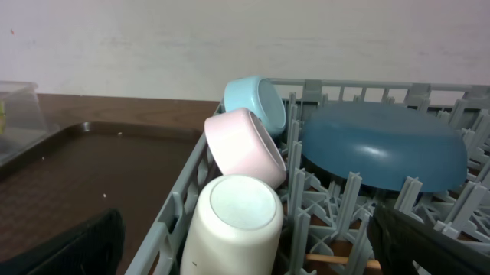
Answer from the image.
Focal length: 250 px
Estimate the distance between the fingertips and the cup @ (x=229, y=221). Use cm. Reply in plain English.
5.5 cm in a straight line.
